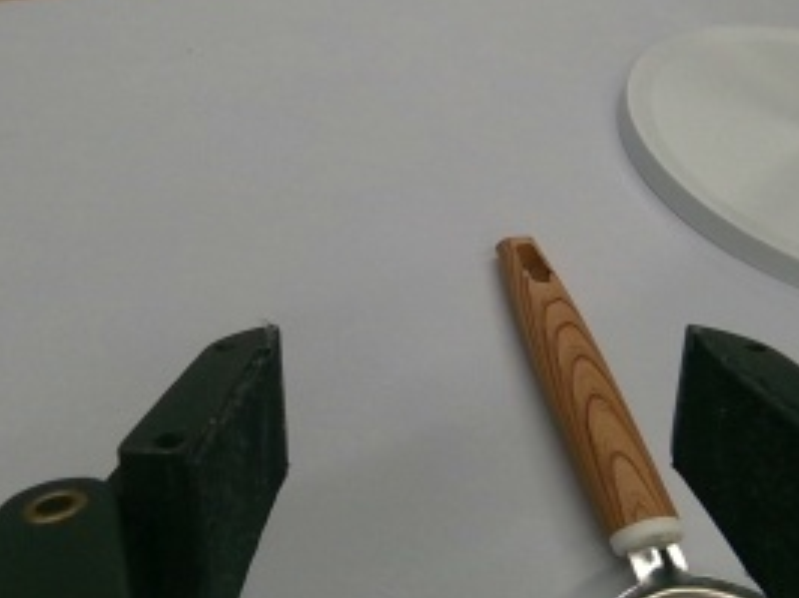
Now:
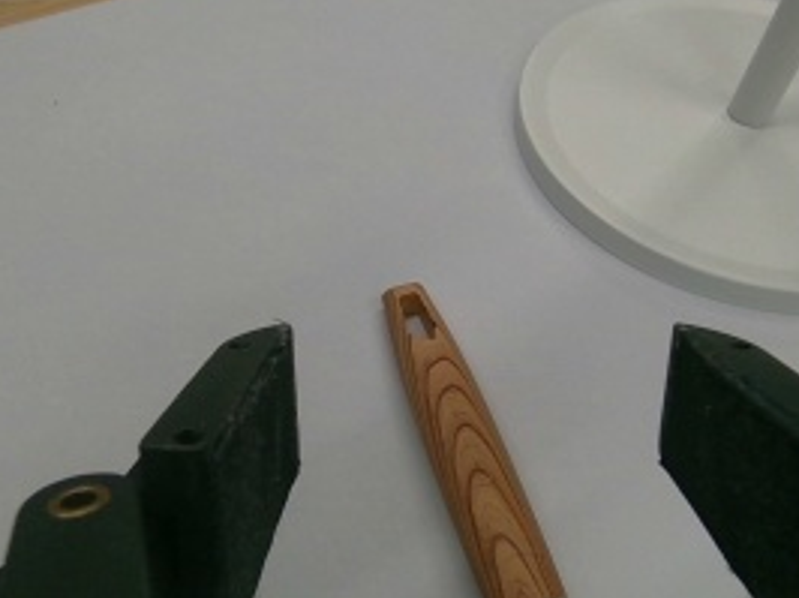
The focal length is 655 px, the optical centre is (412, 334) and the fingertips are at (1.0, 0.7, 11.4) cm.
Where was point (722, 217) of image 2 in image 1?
out of view
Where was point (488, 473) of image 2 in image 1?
[605, 399]
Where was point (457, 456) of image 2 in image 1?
[574, 382]
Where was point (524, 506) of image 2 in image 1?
[636, 432]
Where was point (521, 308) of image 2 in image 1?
[624, 274]
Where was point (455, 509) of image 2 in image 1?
[569, 429]
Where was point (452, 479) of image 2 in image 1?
[568, 402]
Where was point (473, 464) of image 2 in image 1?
[590, 390]
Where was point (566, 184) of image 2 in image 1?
[672, 173]
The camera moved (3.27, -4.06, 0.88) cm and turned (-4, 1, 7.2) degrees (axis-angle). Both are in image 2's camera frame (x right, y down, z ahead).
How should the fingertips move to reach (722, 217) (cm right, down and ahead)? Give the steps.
Same point in image 1: out of view, so can't triangulate
Depth ≈ 26.4 cm
Right of the camera = (x − centre x) × depth / focal length = (722 − 412) × 26.4 / 655 = 12.5 cm
Down from the camera = (y − centre y) × depth / focal length = (217 − 334) × 26.4 / 655 = -4.7 cm
From the fingertips = (right, down, depth) − fingertips = (12.5, -4.7, 26.4) − (1.0, 0.7, 11.4) = (11.5, -5.4, 15.0) cm
Between the fingers? no
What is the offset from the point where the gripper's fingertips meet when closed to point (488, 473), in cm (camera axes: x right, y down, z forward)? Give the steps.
Same point in image 1: (605, 399)
Lens distortion: small
Corrected for the turn = (605, 399) rotated by (4, -1, -7.2) degrees = (596, 329)
Disparity in y = 329 − 473 = -144 px
Pixels from centre = 329 − 334 = -5 px
Depth = (focal length × move down − pixels from centre × move ahead) / disparity = (655 × (-4.06) − (-5) × 0.88) / (-144) = (-2659.3 − (-4.4)) / (-144) = -2654.9 / (-144) = 18.4 cm
Right of the camera = (x − centre x) × depth / focal length = (488 − 412) × 18.4 / 655 = 2.1 cm
Down from the camera = (y − centre y) × depth / focal length = (473 − 334) × 18.4 / 655 = 3.9 cm
From the fingertips = (right, down, depth) − fingertips = (2.1, 3.9, 18.4) − (1.0, 0.7, 11.4) = (1.1, 3.2, 7.0) cm
Between the fingers? no
